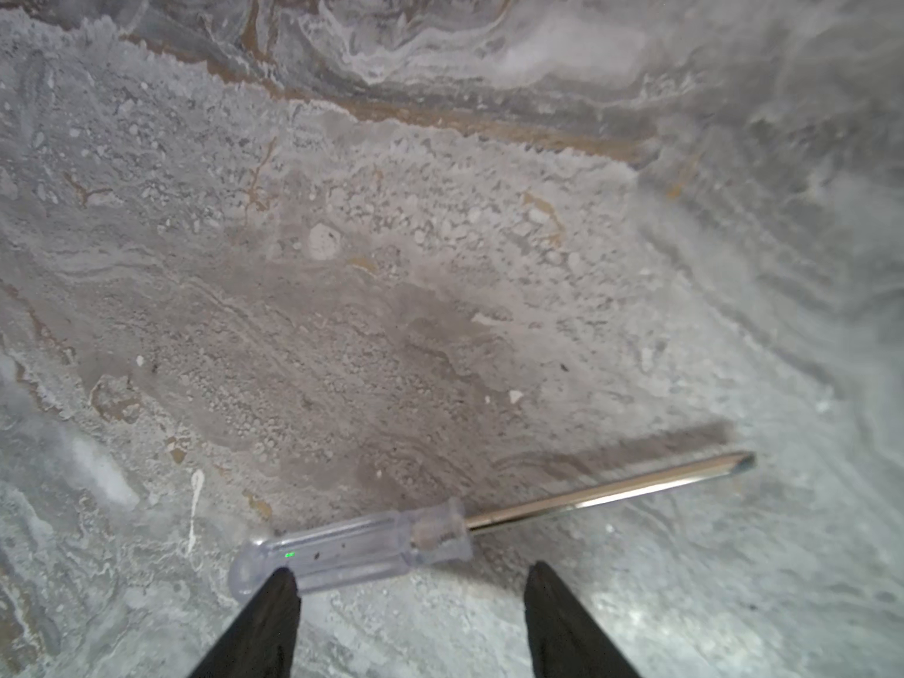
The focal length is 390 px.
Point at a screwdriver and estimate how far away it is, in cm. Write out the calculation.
Location: (369, 548)
Endpoints: (228, 578), (751, 467)
Size in pixels = sqrt((751 - 228)^2 + (578 - 467)^2) = 535 px
Real size ≈ 15.8 cm
Distance = focal length * real size / size in pixels = 390 * 15.8 / 535 = 11.5 cm
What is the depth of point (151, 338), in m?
0.135
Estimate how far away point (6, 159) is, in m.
0.143
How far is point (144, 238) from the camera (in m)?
0.133
